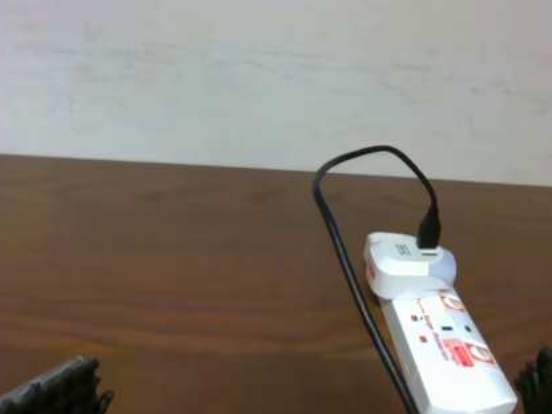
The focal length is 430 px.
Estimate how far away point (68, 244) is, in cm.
41.8
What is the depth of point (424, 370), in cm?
28.8
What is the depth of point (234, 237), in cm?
45.3
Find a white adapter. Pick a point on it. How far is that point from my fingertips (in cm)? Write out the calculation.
Where the fingertips would meet: pixel (299, 396), depth ~ 9.5 cm
White adapter: pixel (456, 380), depth ~ 28.1 cm
Forward = object depth - fingertip depth = 28.1 - 9.5 = 18.6 cm
Right of the fingertips ~ 10.2 cm
Down from the fingertips ~ 5.8 cm
Straight-line distance = sqrt(forward**2 + right**2 + down**2) = sqrt(18.6**2 + 10.2**2 + 5.8**2) = 22.0 cm
